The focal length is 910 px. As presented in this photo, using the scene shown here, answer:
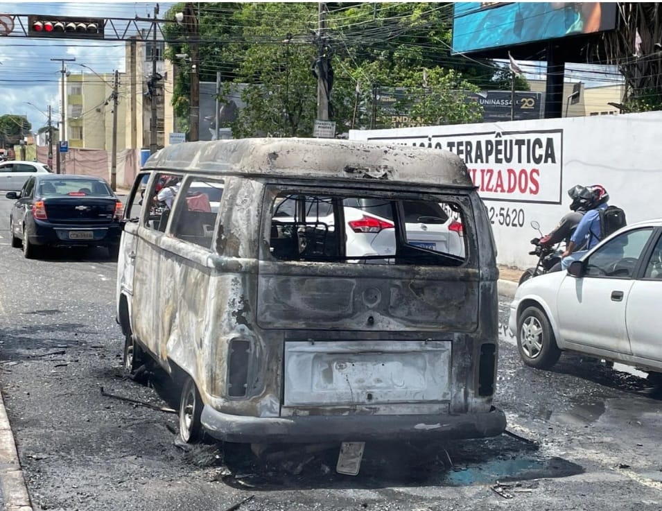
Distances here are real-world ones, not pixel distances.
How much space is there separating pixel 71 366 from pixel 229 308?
371 centimetres

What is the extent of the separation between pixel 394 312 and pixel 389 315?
3 cm

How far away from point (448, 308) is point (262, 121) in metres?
32.3

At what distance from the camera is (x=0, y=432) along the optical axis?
5934mm

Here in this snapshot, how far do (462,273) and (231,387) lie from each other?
4.92ft

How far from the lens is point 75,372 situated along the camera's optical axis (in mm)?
7902

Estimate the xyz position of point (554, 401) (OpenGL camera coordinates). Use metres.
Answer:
(1.82, -1.19, -7.43)

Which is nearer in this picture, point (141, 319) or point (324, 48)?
point (141, 319)

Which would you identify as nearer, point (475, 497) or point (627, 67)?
point (475, 497)

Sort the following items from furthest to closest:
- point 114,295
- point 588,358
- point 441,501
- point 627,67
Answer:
point 627,67, point 114,295, point 588,358, point 441,501

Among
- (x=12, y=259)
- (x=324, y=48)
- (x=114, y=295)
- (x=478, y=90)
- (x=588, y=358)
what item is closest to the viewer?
(x=588, y=358)

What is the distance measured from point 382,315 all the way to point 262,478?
1.17 meters

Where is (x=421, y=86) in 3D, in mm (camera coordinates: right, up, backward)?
(3588, 6684, -36094)

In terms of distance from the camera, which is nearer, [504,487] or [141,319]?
[504,487]

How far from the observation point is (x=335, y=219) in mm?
6258

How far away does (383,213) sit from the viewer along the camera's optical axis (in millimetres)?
5906

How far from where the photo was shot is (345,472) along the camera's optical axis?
17.3 feet

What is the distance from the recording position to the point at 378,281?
5.18m

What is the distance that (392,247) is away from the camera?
6293 mm

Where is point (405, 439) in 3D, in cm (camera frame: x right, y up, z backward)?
(43, -106, -525)

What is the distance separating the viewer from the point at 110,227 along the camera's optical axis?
53.4ft

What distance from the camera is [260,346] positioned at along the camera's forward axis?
5.01 meters

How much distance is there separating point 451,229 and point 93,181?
1298 centimetres
